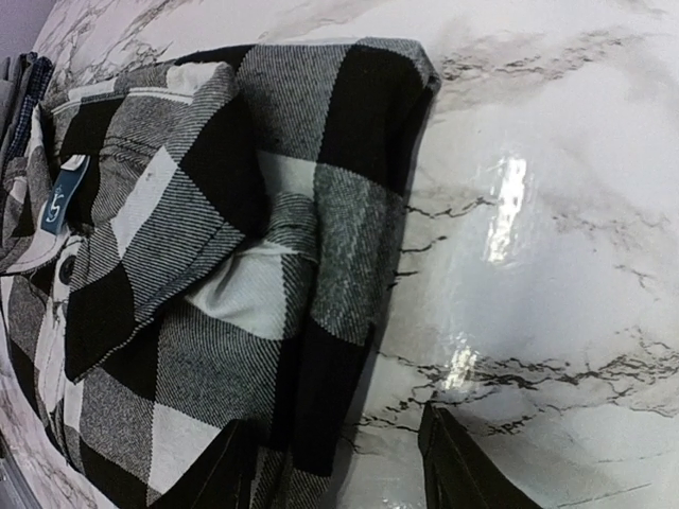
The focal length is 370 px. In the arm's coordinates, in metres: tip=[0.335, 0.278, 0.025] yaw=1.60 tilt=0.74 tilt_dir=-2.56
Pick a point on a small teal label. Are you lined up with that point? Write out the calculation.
Small teal label: at (71, 174)
Where the gripper would land if lowered vertically: (334, 437)
Error right in the picture ~ -0.108 m
Error up in the picture ~ 0.090 m
Picture right, in the arm's axes = (cos(yaw), sin(yaw)) = (cos(1.60), sin(1.60)) = (-0.029, 1.000)
Picture up, in the arm's axes = (-sin(yaw), cos(yaw)) = (-1.000, -0.029)
Move = error right * picture right + error up * picture up = -0.108 * (-0.029, 1.000) + 0.090 * (-1.000, -0.029) = (-0.087, -0.111) m
Target = tip + move = (0.335, 0.278) + (-0.087, -0.111) = (0.248, 0.167) m
Distance to move = sqrt((-0.087)**2 + (-0.111)**2) = 0.141 m
Lined up (within 0.02 m)? 0.141 >= 0.02, so no
